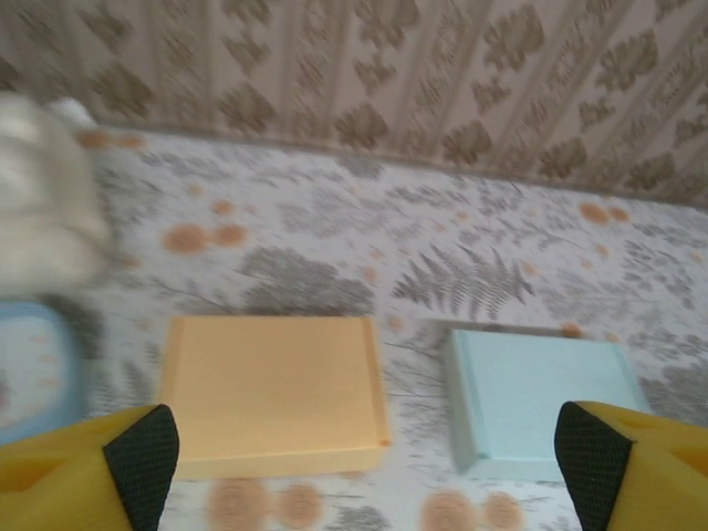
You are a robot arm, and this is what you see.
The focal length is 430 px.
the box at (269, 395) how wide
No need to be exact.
149 mm.
